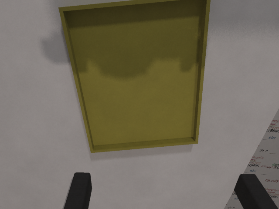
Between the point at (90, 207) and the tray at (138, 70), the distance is 24.9 cm.
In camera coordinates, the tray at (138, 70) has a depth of 23.2 cm.
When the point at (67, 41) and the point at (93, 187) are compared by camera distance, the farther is the point at (93, 187).
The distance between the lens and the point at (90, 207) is 33.9 cm.
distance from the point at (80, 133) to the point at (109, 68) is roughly 10.0 cm
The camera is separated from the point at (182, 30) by 21.6 cm.
